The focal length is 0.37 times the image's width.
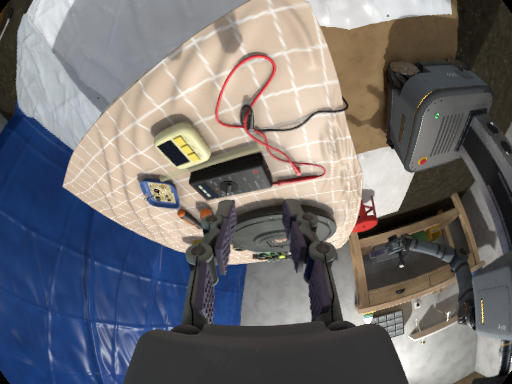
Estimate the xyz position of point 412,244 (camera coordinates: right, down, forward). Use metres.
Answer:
(0.698, 0.234, 0.611)

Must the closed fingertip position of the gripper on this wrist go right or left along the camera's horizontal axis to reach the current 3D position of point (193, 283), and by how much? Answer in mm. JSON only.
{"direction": "left", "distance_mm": 30}

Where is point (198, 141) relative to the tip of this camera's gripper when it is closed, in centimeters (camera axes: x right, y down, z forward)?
(-7.1, -8.3, 7.3)

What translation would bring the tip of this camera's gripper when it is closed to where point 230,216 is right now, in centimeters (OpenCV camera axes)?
(-2.1, -0.6, -0.8)

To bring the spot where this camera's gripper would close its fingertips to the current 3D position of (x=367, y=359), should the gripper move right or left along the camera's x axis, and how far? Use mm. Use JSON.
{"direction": "right", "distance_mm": 25}

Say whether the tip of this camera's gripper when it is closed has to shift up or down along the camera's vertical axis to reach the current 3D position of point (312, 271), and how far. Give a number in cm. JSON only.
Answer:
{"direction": "down", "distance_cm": 1.8}

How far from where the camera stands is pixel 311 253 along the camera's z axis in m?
0.090

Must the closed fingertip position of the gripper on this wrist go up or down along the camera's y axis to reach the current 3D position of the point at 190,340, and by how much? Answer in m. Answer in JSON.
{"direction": "down", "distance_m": 0.017}

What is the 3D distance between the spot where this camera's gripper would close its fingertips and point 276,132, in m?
0.130

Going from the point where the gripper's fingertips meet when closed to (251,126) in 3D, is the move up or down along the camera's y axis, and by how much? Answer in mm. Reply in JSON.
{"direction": "up", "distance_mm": 95}

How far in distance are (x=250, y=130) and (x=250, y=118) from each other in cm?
1.7

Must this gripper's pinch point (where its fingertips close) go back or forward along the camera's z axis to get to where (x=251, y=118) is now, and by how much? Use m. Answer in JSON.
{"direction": "forward", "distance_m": 0.050}

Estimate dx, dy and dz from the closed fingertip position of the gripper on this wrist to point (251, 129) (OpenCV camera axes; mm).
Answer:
(-8, -93, 64)

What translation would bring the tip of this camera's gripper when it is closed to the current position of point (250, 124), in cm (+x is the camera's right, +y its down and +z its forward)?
(-0.9, -9.6, 5.7)

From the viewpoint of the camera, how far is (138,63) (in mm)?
454

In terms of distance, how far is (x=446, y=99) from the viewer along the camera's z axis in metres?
0.299

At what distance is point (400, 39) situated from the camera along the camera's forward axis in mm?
357

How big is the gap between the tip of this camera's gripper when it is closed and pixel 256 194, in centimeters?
20.4
